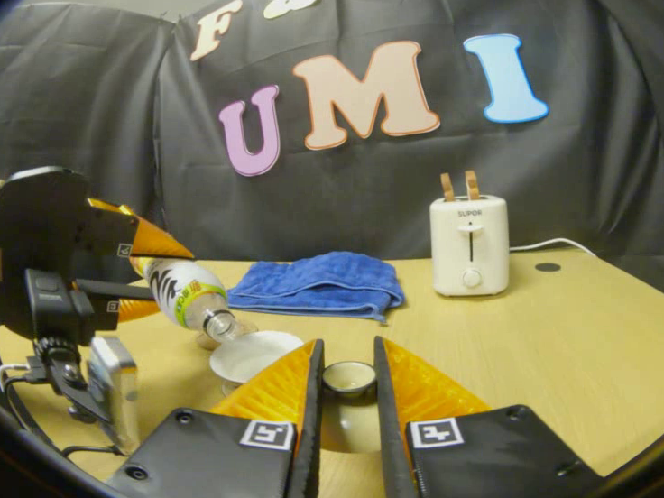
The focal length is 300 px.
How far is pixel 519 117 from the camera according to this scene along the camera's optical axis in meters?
0.51

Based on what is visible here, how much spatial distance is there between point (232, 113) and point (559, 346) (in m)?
1.17

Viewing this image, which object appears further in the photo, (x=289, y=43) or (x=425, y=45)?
(x=289, y=43)

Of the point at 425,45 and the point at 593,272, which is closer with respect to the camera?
the point at 593,272

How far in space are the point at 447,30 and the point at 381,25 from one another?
20.8 cm

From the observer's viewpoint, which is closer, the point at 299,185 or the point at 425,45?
the point at 425,45

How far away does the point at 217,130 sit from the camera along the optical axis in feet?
3.21

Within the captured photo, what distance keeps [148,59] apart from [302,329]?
5.274 ft

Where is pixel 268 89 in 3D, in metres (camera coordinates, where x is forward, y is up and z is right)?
(0.828, 0.606, -0.229)

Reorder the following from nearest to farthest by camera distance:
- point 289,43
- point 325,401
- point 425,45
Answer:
point 325,401
point 425,45
point 289,43

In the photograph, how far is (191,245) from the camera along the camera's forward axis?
1119 mm

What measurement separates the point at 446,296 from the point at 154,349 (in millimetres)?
474

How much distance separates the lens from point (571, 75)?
0.38 meters

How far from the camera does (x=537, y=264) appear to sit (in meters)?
0.50

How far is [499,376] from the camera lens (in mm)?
220

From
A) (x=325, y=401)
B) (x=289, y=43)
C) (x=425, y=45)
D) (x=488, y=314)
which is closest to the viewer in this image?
(x=325, y=401)

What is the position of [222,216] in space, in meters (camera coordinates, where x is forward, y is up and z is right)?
(1.037, 0.135, -0.419)

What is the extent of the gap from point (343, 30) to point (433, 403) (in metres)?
1.04

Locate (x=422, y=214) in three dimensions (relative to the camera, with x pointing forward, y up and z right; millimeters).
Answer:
(730, 102, 239)

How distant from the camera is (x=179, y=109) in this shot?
1003 millimetres

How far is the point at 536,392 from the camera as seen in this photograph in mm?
177

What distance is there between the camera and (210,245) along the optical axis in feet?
3.56

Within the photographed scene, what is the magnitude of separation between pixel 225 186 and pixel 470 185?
33.75 inches
